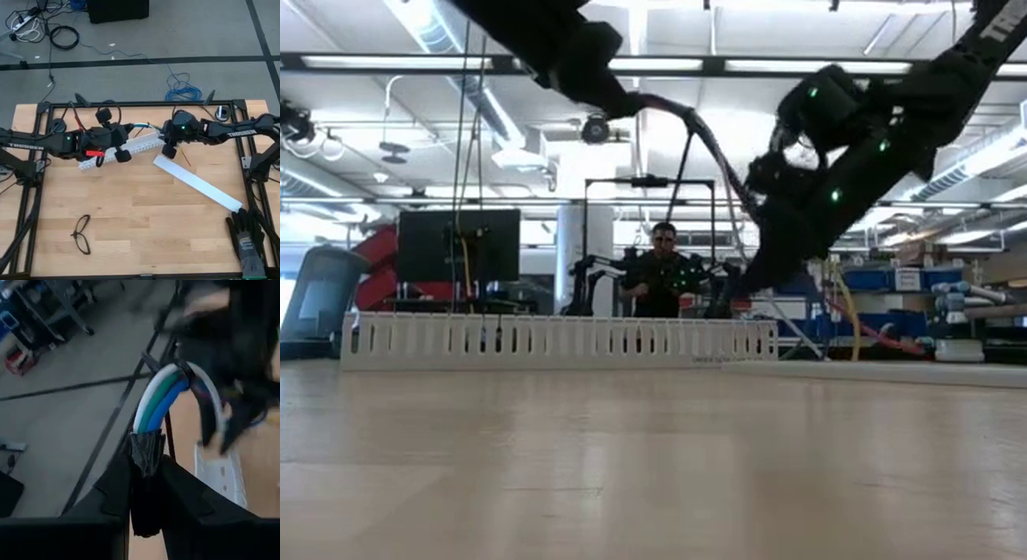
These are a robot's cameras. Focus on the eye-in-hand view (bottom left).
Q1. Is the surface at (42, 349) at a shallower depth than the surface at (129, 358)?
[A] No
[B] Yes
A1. A

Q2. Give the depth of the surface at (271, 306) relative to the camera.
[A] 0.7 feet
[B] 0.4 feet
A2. A

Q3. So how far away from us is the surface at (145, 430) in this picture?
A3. 0.3 feet.

